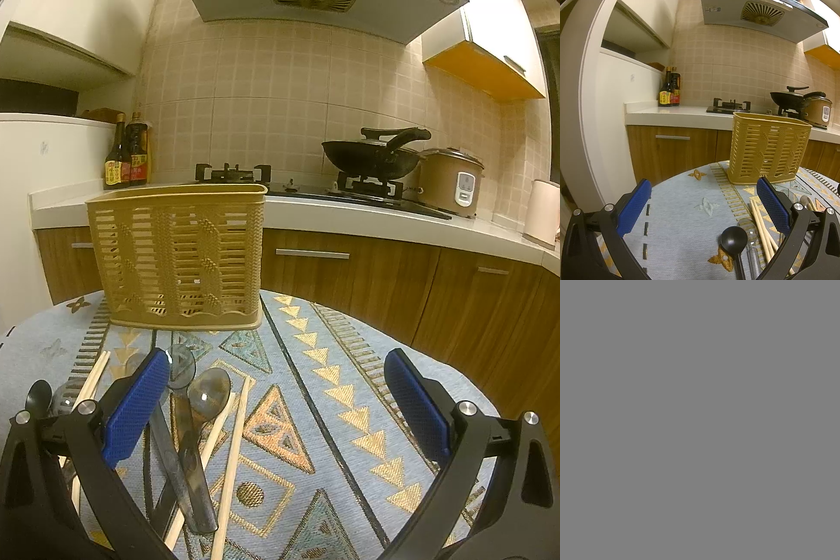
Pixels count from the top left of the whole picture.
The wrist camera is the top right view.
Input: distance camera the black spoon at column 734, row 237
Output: 13.8 centimetres
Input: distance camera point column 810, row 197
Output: 19.7 centimetres
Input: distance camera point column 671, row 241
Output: 14.3 centimetres
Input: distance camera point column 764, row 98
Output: 97.4 centimetres
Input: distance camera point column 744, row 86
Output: 96.4 centimetres
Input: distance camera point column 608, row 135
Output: 41.0 centimetres
